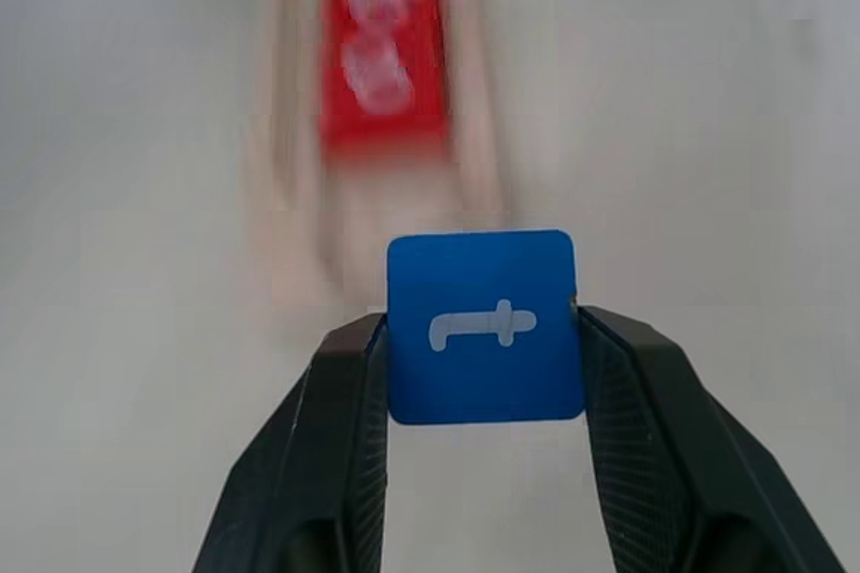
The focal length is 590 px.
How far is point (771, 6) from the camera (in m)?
0.164
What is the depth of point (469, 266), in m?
0.100
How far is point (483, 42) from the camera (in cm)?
16.7
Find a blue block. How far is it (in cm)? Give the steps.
Location: (481, 326)
Edge pixels: (481, 232), (486, 420)
Size in pixels = sqrt((486 - 481)^2 + (420 - 232)^2) = 188 px
Actual size: about 3.2 cm
Depth = focal length * actual size / size in pixels = 590 * 3.2 / 188 = 10.0 cm
